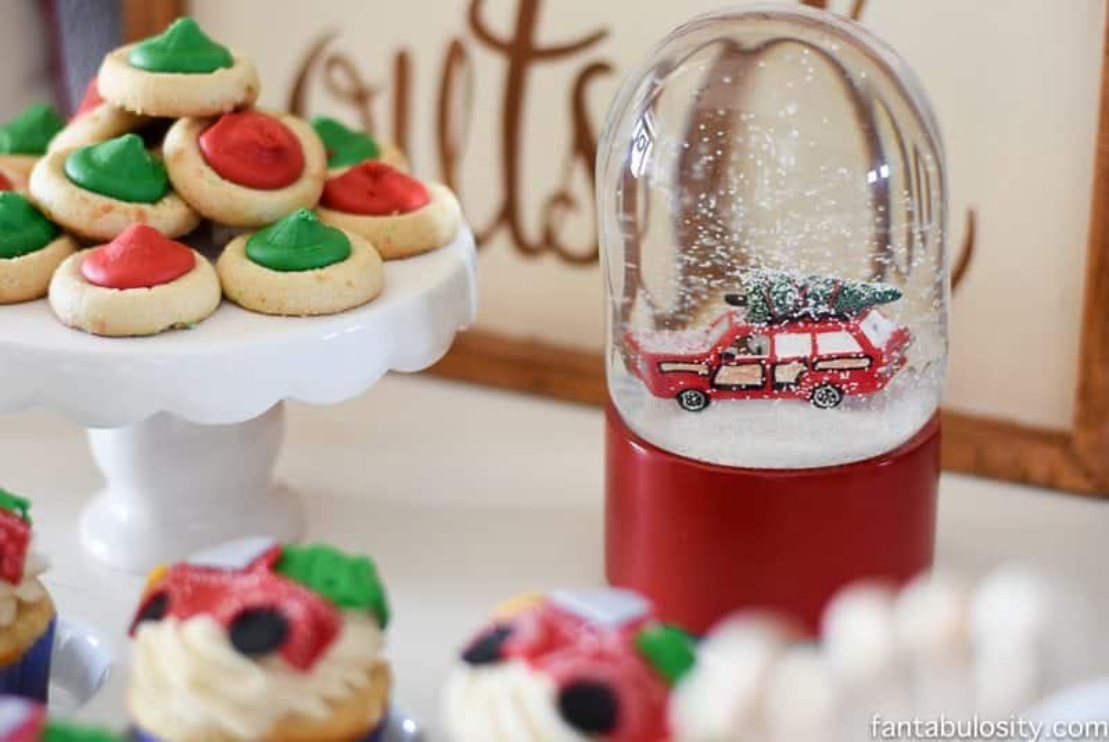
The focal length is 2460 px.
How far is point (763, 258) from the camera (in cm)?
72.3
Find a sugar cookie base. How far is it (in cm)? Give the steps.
Pixel: (101, 207)
Edge pixels: (28, 186), (193, 228)
Apparent size = √((193 − 28)² + (228 − 186)²) = 170 px
Physical size ≈ 4.8 cm
Distance from the camera = focal length × physical size / apparent size = 2460 × 4.8 / 170 = 69.5 cm
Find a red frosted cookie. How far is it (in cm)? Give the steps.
Pixel: (246, 165)
Edge pixels: (165, 160), (326, 171)
Apparent size = √((326 − 165)² + (171 − 160)²) = 161 px
Physical size ≈ 4.6 cm
Distance from the camera = focal length × physical size / apparent size = 2460 × 4.6 / 161 = 70.3 cm
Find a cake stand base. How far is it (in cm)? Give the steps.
Pixel: (186, 490)
Edge pixels: (83, 515), (272, 470)
Apparent size = √((272 − 83)² + (515 − 470)²) = 194 px
Physical size ≈ 5.9 cm
Distance from the camera = focal length × physical size / apparent size = 2460 × 5.9 / 194 = 74.8 cm
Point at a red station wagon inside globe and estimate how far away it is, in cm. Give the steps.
Pixel: (771, 359)
Edge pixels: (632, 368), (904, 354)
Apparent size = √((904 − 632)² + (368 − 354)²) = 272 px
Physical size ≈ 7.8 cm
Distance from the camera = focal length × physical size / apparent size = 2460 × 7.8 / 272 = 70.5 cm
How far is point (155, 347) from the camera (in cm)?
66.0
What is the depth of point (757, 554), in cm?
69.0
